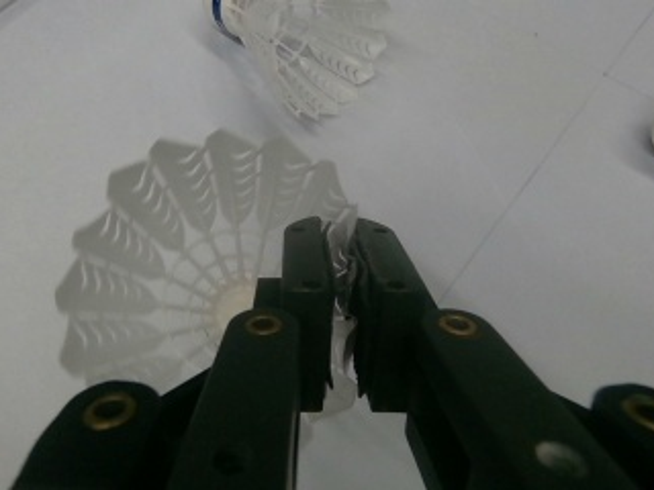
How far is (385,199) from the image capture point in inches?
6.93

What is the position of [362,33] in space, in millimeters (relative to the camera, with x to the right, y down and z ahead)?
(15, -93, 196)

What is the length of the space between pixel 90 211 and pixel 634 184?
216 mm

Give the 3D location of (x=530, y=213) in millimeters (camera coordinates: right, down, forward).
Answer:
(78, -12, 176)

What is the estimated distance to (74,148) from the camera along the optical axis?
181 mm

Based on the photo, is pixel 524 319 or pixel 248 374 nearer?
pixel 248 374

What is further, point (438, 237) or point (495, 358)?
point (438, 237)

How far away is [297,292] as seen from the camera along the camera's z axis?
0.080 metres

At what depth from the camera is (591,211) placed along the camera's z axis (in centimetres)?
17.7

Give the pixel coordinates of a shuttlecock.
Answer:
(176, 276)

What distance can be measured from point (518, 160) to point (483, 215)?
0.030 metres

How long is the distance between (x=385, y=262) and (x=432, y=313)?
0.017 meters

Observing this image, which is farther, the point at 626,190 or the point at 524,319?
the point at 626,190

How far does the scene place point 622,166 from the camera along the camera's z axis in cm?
18.4

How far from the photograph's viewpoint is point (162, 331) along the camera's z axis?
0.149 metres

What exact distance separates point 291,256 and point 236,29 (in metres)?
0.141

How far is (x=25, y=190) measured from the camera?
0.570 feet

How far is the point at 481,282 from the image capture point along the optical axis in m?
0.165
